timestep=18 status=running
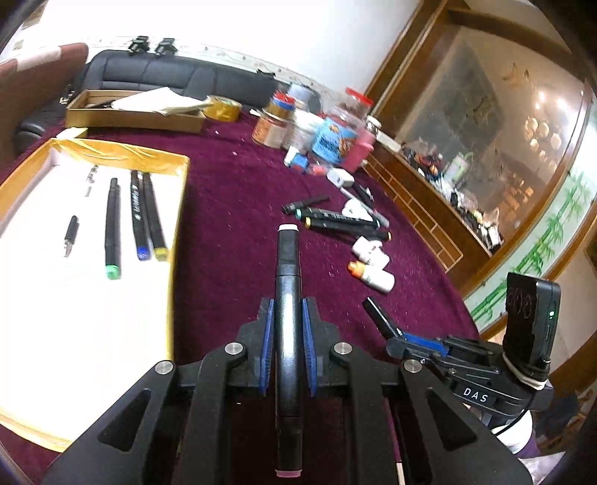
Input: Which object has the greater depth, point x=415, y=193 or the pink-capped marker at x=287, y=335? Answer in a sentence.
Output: Point x=415, y=193 is the more distant one.
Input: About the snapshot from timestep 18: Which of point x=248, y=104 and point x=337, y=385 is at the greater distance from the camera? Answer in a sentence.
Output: I'd go with point x=248, y=104.
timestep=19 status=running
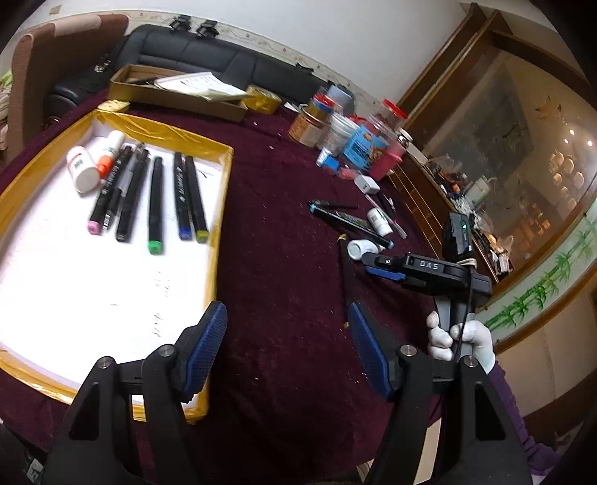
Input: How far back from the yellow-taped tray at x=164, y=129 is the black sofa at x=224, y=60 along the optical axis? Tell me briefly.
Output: 81.3 cm, approximately.
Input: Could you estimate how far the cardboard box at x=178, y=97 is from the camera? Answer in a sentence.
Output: It's about 33.3 cm away.
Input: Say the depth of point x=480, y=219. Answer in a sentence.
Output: It's roughly 87.1 cm from the lens.
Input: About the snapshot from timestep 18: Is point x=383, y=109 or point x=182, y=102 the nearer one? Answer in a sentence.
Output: Point x=182, y=102 is closest.
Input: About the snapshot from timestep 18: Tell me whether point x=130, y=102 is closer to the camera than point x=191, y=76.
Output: Yes.
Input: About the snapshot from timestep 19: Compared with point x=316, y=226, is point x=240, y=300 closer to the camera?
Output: Yes.
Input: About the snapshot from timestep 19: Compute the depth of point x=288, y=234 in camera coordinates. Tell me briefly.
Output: Depth: 30.9 cm.
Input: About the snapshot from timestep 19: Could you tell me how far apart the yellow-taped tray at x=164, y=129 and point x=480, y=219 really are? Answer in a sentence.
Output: My estimate is 131.5 cm.
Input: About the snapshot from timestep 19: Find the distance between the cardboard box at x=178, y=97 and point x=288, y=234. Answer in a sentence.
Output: My estimate is 33.6 cm.
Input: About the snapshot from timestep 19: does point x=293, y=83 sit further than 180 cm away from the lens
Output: No.
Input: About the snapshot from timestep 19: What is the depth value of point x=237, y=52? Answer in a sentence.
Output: Point x=237, y=52 sits about 107.4 cm away.
